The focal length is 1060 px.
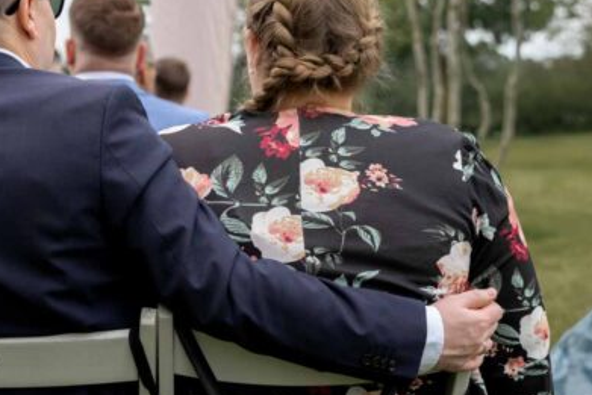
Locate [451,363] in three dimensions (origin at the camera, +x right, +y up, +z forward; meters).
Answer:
(0.27, -0.29, 1.86)

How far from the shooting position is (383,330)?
1.79m

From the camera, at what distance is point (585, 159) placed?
2781 cm

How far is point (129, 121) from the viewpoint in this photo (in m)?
1.76

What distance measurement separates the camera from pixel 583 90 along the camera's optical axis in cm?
4105

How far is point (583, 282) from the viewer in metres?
8.27

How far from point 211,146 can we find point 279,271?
12.0 inches

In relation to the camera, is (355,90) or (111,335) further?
(355,90)

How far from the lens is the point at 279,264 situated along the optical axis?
1808mm

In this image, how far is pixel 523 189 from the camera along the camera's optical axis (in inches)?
754

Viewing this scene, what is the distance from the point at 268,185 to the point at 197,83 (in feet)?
11.0

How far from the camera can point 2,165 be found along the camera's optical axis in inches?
67.3

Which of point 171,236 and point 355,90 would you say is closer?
point 171,236

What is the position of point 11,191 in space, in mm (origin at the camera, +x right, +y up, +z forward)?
(-467, 11, 1713)

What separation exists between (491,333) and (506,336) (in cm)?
16

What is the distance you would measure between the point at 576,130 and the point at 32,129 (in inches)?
1620

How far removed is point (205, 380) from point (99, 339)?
0.66 ft

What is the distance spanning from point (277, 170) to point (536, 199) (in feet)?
51.0

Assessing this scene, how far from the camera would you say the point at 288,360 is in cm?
179

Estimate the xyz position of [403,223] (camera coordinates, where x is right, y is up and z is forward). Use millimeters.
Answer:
(186, -45, 1881)
